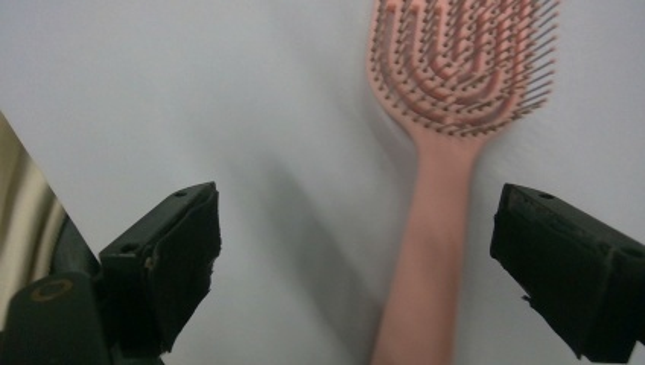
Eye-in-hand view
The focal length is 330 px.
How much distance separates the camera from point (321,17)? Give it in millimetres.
Roughly 152 millimeters.

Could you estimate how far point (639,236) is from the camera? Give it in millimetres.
About 147 millimeters from the camera.

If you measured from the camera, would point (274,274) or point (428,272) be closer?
The closer one is point (428,272).

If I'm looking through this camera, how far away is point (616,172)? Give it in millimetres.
Estimated at 150 millimeters.

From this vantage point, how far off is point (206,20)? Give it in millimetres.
Somewhere near 151 millimeters.

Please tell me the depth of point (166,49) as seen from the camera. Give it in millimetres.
Maybe 150 millimeters.

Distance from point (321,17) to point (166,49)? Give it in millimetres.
Around 72 millimeters, point to point.

